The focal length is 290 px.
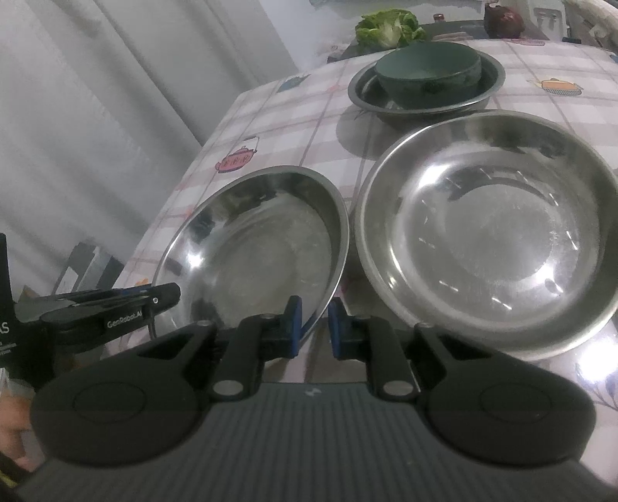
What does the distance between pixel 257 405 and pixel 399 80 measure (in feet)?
0.885

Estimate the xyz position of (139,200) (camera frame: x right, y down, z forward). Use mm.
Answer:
(-766, -160, 1102)

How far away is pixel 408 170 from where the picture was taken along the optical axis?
0.704 feet

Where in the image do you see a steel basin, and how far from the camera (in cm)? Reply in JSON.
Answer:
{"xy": [432, 116], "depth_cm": 21.3}

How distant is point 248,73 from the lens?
1536mm

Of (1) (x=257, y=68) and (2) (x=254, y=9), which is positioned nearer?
(2) (x=254, y=9)

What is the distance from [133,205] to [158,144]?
0.308m

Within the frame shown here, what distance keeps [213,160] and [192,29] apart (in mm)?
1354

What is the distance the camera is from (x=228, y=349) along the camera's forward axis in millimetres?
73

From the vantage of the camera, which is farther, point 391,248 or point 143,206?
point 143,206

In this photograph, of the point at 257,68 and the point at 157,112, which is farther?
the point at 257,68

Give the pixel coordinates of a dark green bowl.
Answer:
(426, 71)

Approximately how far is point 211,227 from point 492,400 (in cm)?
23.6

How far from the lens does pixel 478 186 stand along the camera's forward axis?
19.6 cm

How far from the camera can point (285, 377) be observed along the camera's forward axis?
6.96 inches

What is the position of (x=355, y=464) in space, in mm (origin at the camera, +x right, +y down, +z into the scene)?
(7, 37, 35)

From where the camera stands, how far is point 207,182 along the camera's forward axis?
38.6cm

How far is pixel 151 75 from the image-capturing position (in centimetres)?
102.0

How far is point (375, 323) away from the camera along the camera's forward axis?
3.65 inches
